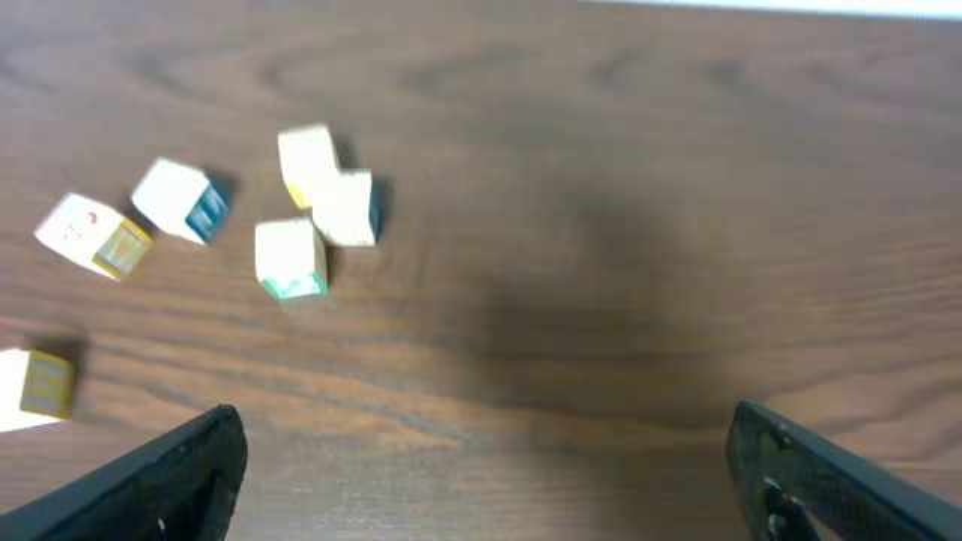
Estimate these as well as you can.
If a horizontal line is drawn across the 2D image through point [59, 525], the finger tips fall above it.
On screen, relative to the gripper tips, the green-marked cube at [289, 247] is higher.
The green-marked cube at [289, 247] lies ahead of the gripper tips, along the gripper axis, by 16 cm.
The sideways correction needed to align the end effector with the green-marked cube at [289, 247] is 10 cm to the left.
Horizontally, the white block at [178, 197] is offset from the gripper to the left.
